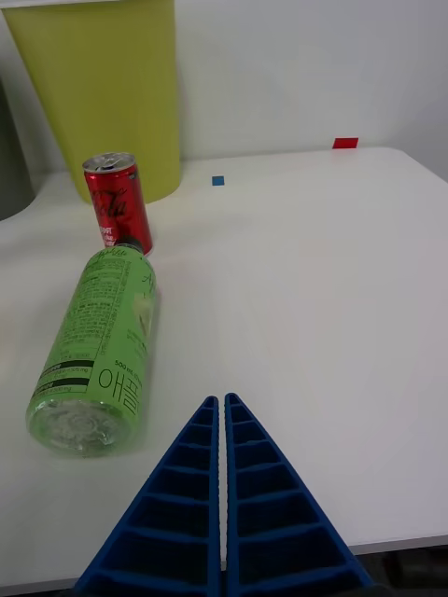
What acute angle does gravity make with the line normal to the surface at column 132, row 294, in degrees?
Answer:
47 degrees.
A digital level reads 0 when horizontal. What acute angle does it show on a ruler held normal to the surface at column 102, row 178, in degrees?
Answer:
6 degrees.
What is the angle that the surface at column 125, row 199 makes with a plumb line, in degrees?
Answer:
1 degree.
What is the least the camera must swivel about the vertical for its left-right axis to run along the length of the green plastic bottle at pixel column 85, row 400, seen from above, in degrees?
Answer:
90 degrees.
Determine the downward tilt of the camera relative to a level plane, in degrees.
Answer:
40 degrees.
